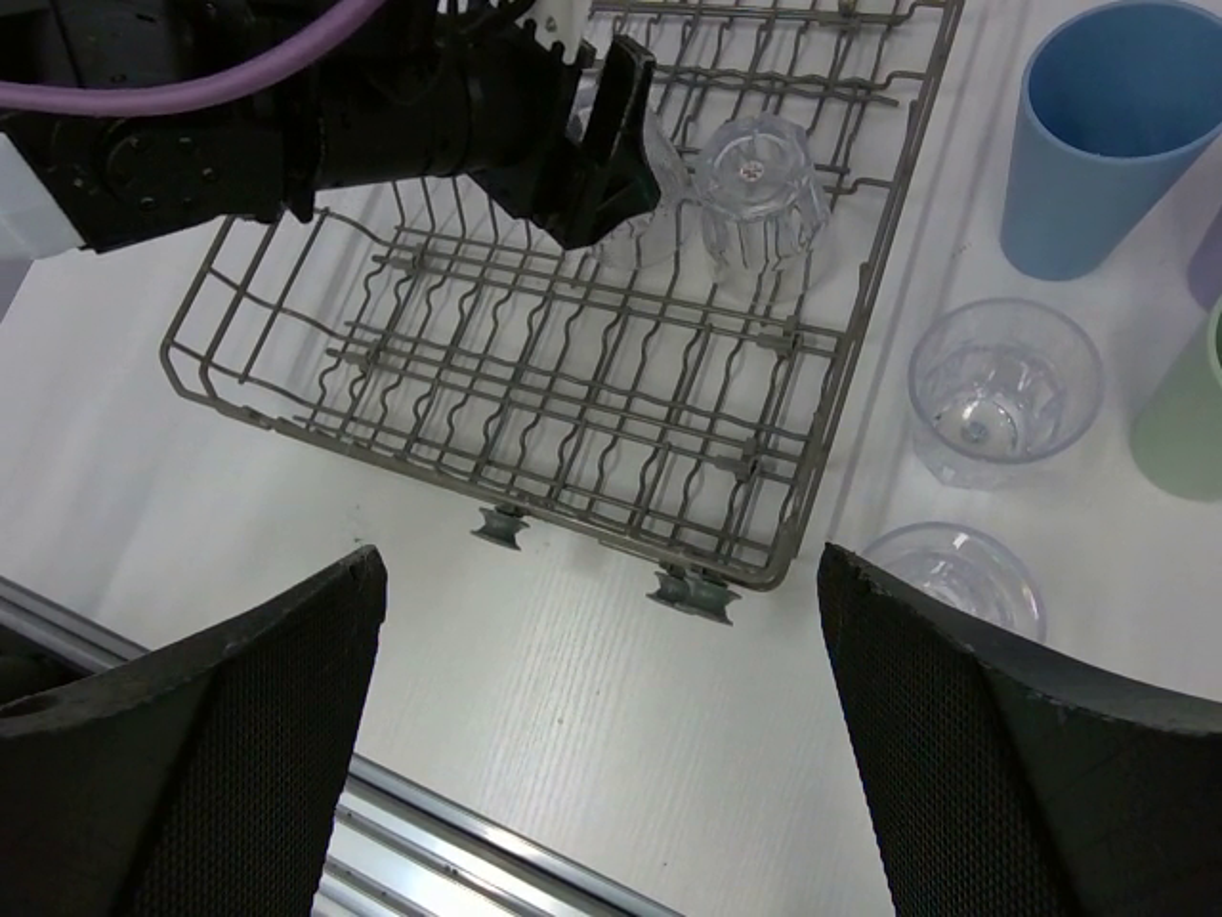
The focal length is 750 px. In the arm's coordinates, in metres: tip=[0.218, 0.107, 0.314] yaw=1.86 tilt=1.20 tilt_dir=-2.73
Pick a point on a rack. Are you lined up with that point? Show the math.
Rack: at (571, 384)
Going straight down, the gripper lands at: (757, 655)
Offset right in the picture ≈ -0.112 m
Offset up in the picture ≈ 0.180 m
Picture right, in the arm's axes = (cos(yaw), sin(yaw)) = (cos(1.86), sin(1.86)) = (-0.285, 0.958)
Picture up, in the arm's axes = (-sin(yaw), cos(yaw)) = (-0.958, -0.285)
Move = offset right × picture right + offset up × picture up = -0.112 × (-0.285, 0.958) + 0.180 × (-0.958, -0.285) = (-0.141, -0.159) m
Goal = tip + move = (0.218, 0.107) + (-0.141, -0.159) = (0.077, -0.052) m
Length of the move = √((-0.141)² + (-0.159)²) = 0.213 m
Lined up (within 0.02 m)? 0.213 ≥ 0.02, so no
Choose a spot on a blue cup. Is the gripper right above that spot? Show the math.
Blue cup: at (1117, 134)
Going straight down, the gripper lands at: (757, 655)
Offset right in the picture ≈ 0.212 m
Offset up in the picture ≈ 0.255 m
Picture right, in the arm's axes = (cos(yaw), sin(yaw)) = (cos(1.86), sin(1.86)) = (-0.285, 0.958)
Picture up, in the arm's axes = (-sin(yaw), cos(yaw)) = (-0.958, -0.285)
Move = offset right × picture right + offset up × picture up = 0.212 × (-0.285, 0.958) + 0.255 × (-0.958, -0.285) = (-0.305, 0.130) m
Goal = tip + move = (0.218, 0.107) + (-0.305, 0.130) = (-0.087, 0.237) m
Length of the move = √((-0.305)² + 0.130²) = 0.332 m
Lined up (within 0.02 m)? 0.332 ≥ 0.02, so no
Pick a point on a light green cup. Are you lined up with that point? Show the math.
Light green cup: at (1182, 404)
Going straight down, the gripper lands at: (757, 655)
Offset right in the picture ≈ 0.201 m
Offset up in the picture ≈ 0.097 m
Picture right, in the arm's axes = (cos(yaw), sin(yaw)) = (cos(1.86), sin(1.86)) = (-0.285, 0.958)
Picture up, in the arm's axes = (-sin(yaw), cos(yaw)) = (-0.958, -0.285)
Move = offset right × picture right + offset up × picture up = 0.201 × (-0.285, 0.958) + 0.097 × (-0.958, -0.285) = (-0.150, 0.165) m
Goal = tip + move = (0.218, 0.107) + (-0.150, 0.165) = (0.068, 0.272) m
Length of the move = √((-0.150)² + 0.165²) = 0.223 m
Lined up (within 0.02 m)? 0.223 ≥ 0.02, so no
